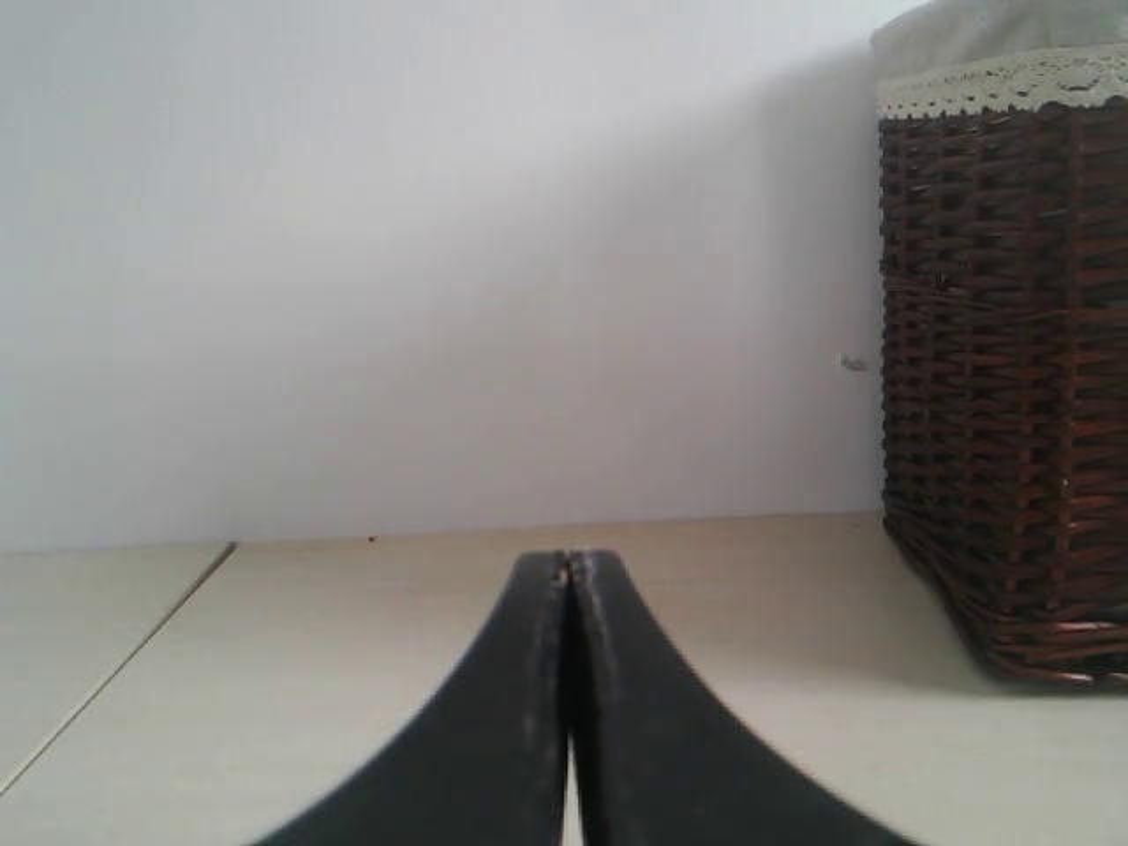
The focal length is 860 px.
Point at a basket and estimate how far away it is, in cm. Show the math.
Location: (1005, 201)
Endpoints: (1003, 106), (1003, 675)
Size in the image = 675 - 106 = 569 px
Actual size ~ 28.7 cm
Distance = focal length * actual size / size in the image = 860 * 28.7 / 569 = 43.4 cm
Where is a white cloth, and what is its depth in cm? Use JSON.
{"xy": [954, 57], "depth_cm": 43.4}
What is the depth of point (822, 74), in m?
0.582
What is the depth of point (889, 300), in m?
0.581
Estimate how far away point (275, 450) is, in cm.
67.8
